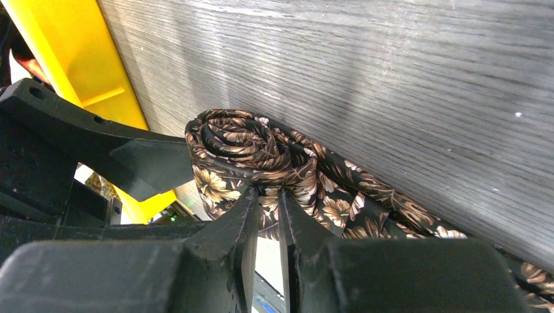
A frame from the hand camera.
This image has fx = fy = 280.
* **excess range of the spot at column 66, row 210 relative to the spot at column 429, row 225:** 44 mm
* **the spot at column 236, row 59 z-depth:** 145 mm
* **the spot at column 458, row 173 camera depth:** 92 mm
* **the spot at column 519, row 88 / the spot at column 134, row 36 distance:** 243 mm
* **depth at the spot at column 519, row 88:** 70 mm
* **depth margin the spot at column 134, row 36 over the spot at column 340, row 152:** 96 mm
